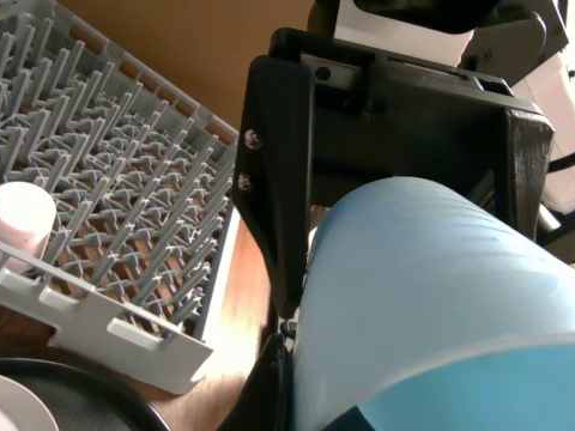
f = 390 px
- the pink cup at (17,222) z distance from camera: 37.2 centimeters.
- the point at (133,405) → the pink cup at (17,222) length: 22.2 centimeters.
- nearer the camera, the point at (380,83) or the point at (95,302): The point at (380,83).
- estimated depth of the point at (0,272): 36.9 centimeters.
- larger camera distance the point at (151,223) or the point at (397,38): The point at (151,223).
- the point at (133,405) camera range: 41.8 centimeters.
